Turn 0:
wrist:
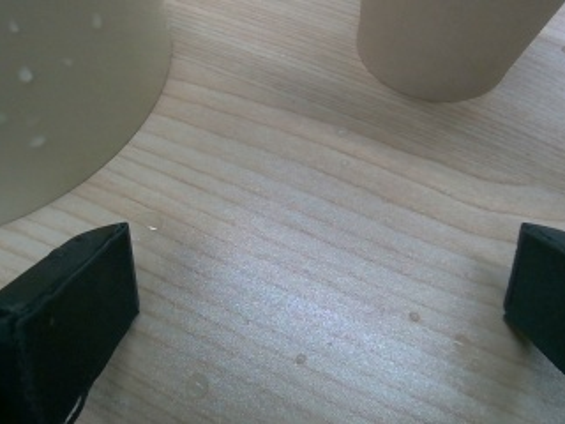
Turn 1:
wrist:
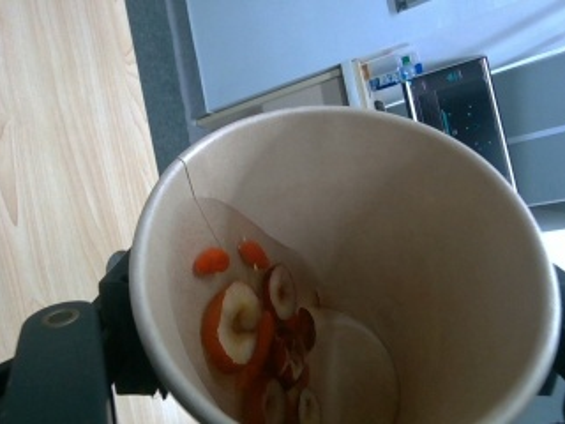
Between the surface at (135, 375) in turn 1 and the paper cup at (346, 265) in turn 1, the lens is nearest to the surface at (135, 375) in turn 1.
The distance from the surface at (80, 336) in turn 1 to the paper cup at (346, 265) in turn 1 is 0.09 m.
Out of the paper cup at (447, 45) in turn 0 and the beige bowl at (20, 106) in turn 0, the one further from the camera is the paper cup.
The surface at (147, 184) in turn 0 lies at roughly 0.11 m from the camera.
